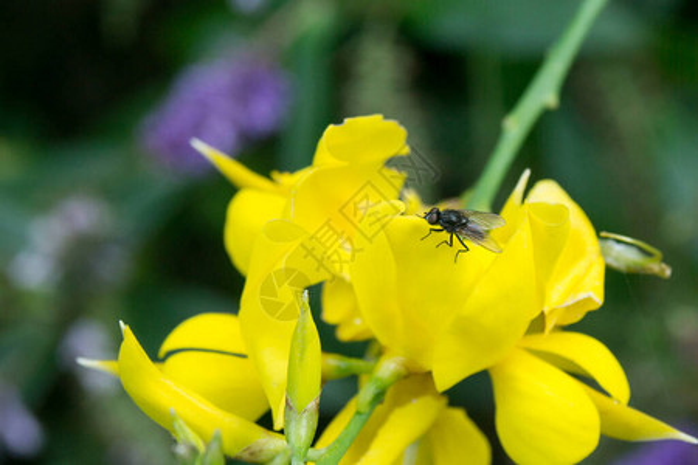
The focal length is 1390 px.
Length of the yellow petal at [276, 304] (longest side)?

1.8 centimeters

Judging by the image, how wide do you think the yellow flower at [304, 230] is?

1.7 centimeters

